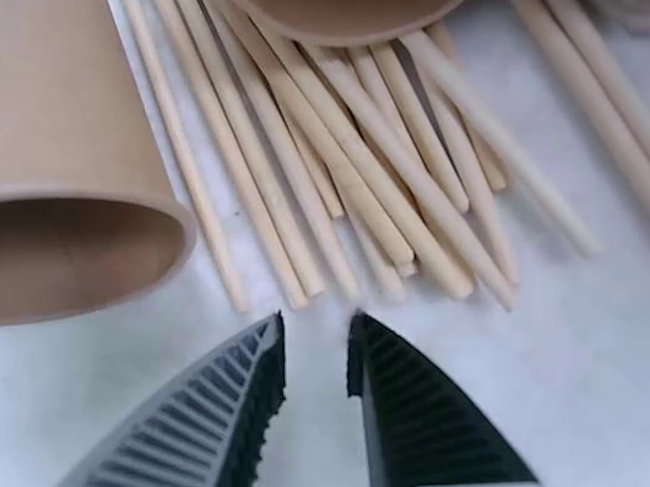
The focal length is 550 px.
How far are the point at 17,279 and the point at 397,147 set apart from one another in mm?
104

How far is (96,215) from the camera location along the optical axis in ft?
0.498

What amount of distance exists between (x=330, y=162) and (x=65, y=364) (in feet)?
0.339

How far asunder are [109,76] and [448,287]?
9.2 centimetres

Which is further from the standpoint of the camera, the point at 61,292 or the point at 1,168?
the point at 61,292

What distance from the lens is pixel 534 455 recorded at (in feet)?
0.432

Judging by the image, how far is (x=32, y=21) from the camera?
110mm

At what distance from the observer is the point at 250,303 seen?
0.156 metres

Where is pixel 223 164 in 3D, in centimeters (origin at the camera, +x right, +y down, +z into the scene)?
(-3.0, -2.4, 16.5)

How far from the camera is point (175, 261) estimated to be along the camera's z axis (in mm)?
136

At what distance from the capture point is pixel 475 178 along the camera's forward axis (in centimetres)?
13.9

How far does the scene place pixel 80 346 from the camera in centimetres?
17.1

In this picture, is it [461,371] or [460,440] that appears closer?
[460,440]

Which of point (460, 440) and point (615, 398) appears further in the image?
point (615, 398)

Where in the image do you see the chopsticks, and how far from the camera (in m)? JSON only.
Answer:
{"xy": [390, 168], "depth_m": 0.147}

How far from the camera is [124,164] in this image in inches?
4.20

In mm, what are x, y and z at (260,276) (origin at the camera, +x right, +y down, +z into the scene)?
(-18, 9, 157)

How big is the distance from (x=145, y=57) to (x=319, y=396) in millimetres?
117
